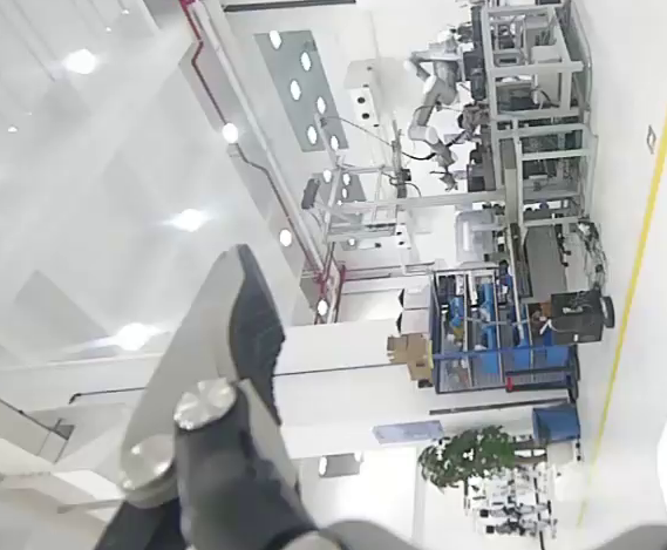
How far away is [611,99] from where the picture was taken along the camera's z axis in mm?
3117

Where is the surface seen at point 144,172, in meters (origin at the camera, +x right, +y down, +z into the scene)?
(-1.682, -1.040, 5.844)

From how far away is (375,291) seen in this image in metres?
7.096

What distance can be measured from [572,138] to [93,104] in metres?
4.116

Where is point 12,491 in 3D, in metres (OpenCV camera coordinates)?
(-2.245, 1.590, 5.283)

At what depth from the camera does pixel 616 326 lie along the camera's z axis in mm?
3581

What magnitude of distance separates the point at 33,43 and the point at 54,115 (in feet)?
2.927

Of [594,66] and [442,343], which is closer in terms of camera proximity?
[594,66]

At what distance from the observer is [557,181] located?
14.312 feet

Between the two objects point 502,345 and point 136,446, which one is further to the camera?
point 502,345

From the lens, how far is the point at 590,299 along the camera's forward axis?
3.830 metres

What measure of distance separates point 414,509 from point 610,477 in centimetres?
381.5

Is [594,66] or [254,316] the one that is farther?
[594,66]

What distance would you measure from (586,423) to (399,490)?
339.4 centimetres

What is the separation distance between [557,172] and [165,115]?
158.15 inches

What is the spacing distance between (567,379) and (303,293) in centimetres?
375.1

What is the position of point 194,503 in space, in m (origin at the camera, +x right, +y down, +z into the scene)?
(-0.016, 0.029, 0.082)

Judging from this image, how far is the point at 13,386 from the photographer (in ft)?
16.310

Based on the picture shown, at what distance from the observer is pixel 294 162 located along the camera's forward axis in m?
7.435

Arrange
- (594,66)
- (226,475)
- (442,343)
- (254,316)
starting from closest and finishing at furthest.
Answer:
(226,475) < (254,316) < (594,66) < (442,343)

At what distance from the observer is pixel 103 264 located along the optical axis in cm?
554.6

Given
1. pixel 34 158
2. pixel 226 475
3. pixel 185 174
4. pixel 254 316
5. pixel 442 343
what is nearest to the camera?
pixel 226 475

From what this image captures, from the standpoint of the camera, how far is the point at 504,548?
22.915ft
